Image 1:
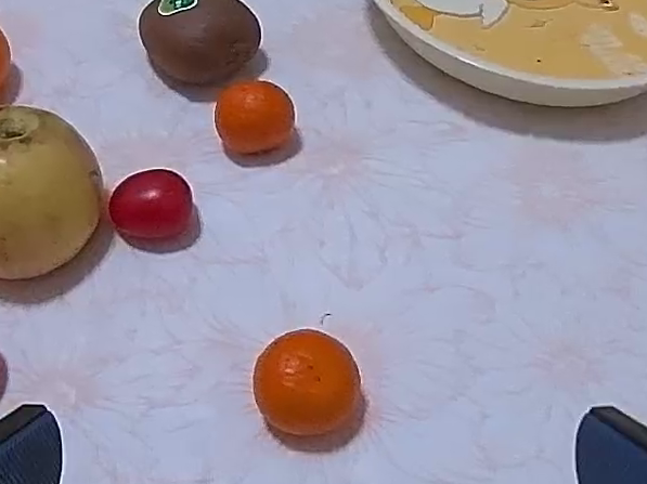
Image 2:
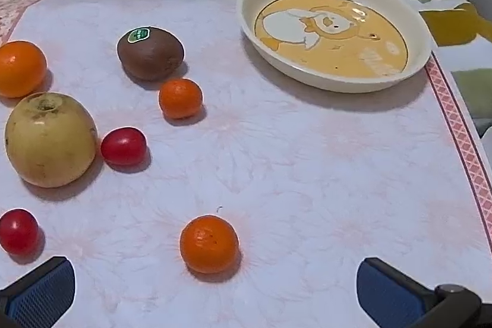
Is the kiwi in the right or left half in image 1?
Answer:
Left.
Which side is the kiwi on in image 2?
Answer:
Left.
